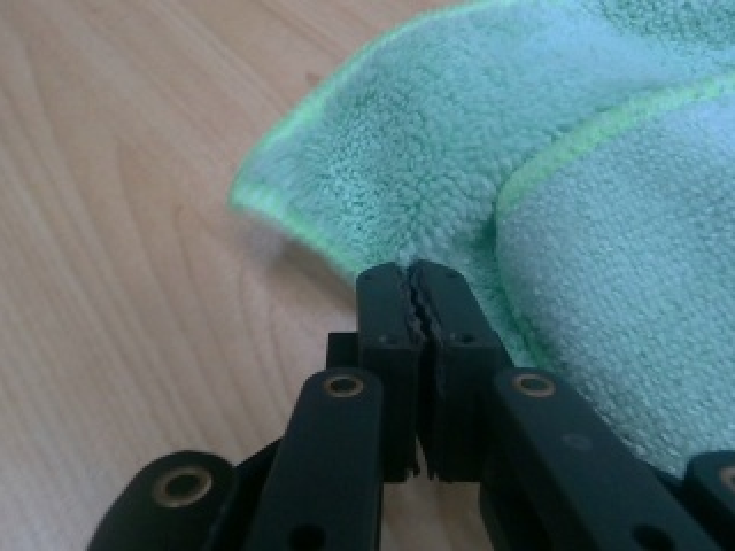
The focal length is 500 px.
Q1. If you measured straight from the cloth seen at x=660, y=230 to the point at x=722, y=283 with a ruler, what would you get in centimetres?
A1. 1.4cm.

Q2. If you measured straight from the point at x=221, y=122 to the point at x=33, y=235 with a ruler, what would you get in centimetres?
A2. 5.9cm.

Q3. If you measured straight from the point at x=60, y=412 to the point at x=703, y=400 with a ruler, what would you get in centimetres?
A3. 12.9cm.

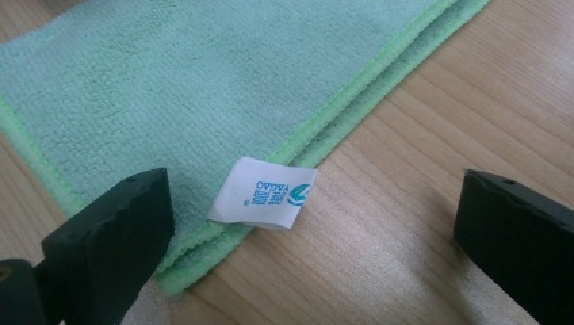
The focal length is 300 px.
Q4. If you measured straight from the cloth seen at x=203, y=87 to the white label seen at x=263, y=194 with a ruler, what would you get in centimetres?
A4. 4.8cm.

Q5. If you measured straight from the point at x=521, y=163 to the point at x=440, y=312 with a ruler, what would you get in centimetres?
A5. 6.2cm.

Q6. If you measured straight from the point at x=364, y=221 to the point at x=186, y=310 with a ruler, what would you get in centimetres?
A6. 6.3cm.

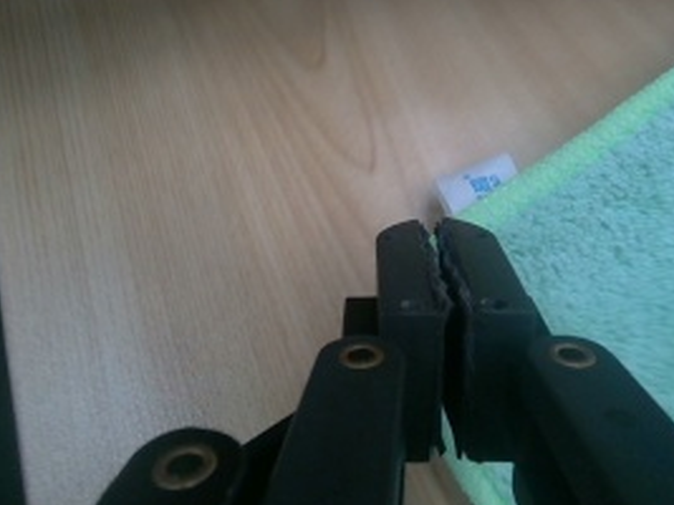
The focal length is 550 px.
Q7. If you measured straight from the small white label seen at x=478, y=180 to the point at x=538, y=417 with a ruler, what would you get in centimetres?
A7. 9.0cm.

Q8. If you measured straight from the point at x=357, y=392 to the point at x=268, y=208 with a ruler, what would you get in centimetres?
A8. 9.0cm.

Q9. If you measured straight from the point at x=634, y=137 to the point at x=1, y=304 with a ruler, what would you get in centimetres?
A9. 17.3cm.

